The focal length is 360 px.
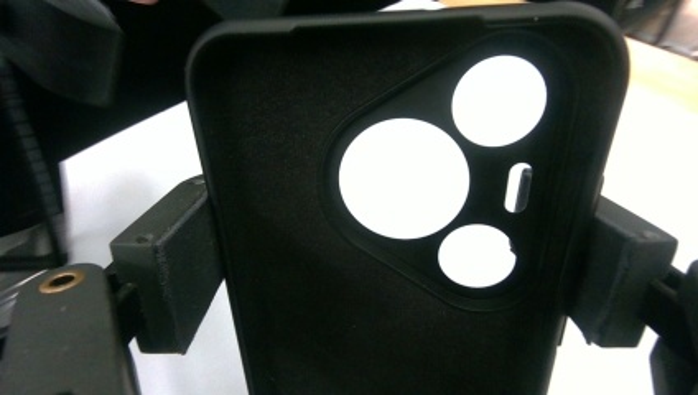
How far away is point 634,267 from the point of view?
0.068 meters

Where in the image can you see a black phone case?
[394,214]

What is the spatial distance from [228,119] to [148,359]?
0.240m

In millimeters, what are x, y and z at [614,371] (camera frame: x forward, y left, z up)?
(190, -142, -93)

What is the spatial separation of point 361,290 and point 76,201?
1.314 feet

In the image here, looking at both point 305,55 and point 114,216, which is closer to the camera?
point 305,55

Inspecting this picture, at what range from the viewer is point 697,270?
0.066 metres

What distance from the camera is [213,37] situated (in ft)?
0.228

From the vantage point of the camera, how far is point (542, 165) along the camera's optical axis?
7.1cm

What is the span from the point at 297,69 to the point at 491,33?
0.037m

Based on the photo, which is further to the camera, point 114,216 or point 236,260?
point 114,216

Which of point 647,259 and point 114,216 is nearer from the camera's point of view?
point 647,259

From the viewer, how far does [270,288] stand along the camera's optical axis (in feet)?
0.263

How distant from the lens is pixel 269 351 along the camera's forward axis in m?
0.086

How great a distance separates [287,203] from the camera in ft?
0.248

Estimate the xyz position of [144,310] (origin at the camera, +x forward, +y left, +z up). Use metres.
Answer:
(0.069, 0.040, -0.022)

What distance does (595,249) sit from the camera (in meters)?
0.074

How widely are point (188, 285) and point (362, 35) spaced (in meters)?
0.061
